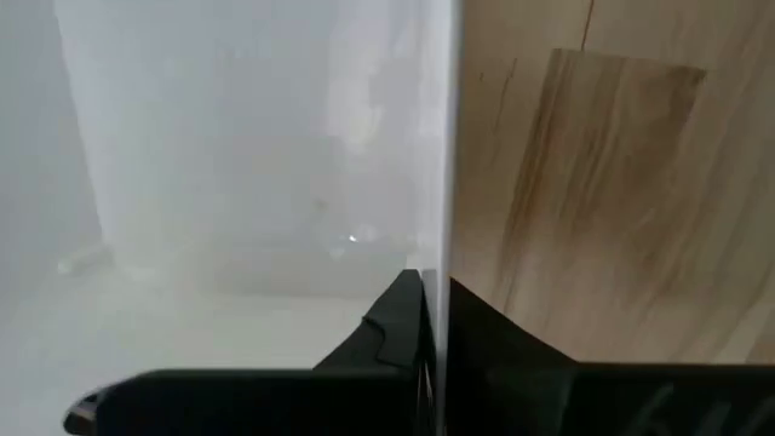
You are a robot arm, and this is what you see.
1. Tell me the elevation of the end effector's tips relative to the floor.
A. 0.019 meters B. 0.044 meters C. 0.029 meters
B
